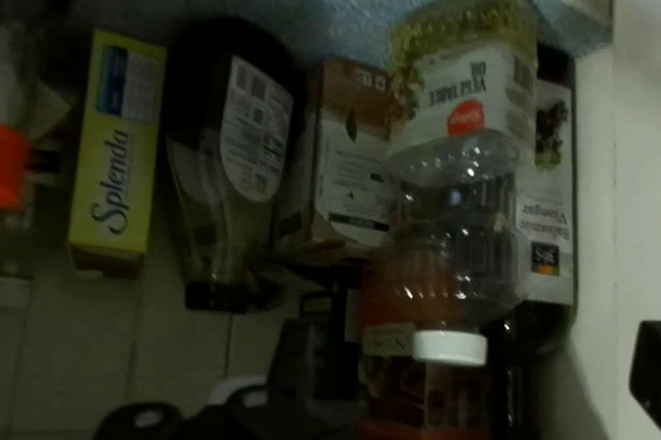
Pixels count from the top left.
Question: depth check: the Splenda box seen at (116, 144) vs the vegetable oil bottle seen at (475, 87), which is farther
Answer: the Splenda box

Question: Compute the real length of the Splenda box seen at (116, 144). Roughly is fine. Don't use digits.
Answer: one hundred sixty-three millimetres

Question: Please give distance of the vegetable oil bottle seen at (475, 87) from the Splenda box seen at (116, 144). Roughly is fine. Don't use digits.
Answer: two hundred thirty-five millimetres

